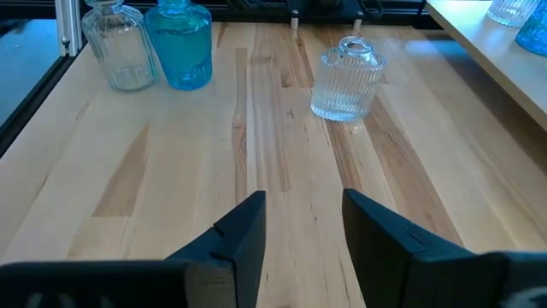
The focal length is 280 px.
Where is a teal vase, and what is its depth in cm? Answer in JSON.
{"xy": [179, 47], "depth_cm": 29.3}
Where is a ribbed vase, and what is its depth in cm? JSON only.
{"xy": [347, 77], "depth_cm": 27.6}
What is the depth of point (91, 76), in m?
0.345
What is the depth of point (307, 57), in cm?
40.0
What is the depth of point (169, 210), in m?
0.230
